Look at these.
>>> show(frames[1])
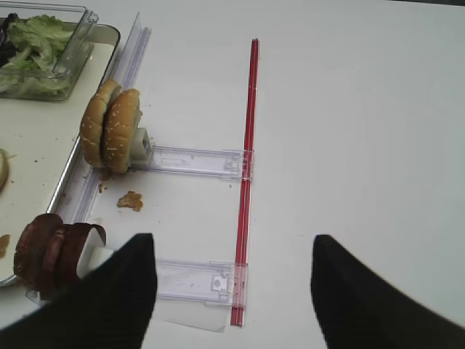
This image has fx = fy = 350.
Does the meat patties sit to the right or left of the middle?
Left

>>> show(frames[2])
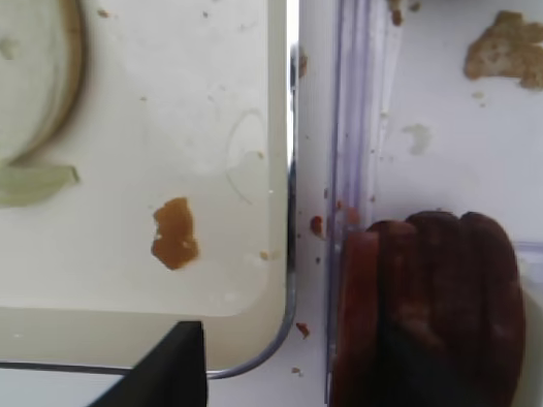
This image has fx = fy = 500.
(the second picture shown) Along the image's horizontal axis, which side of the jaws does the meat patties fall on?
Right

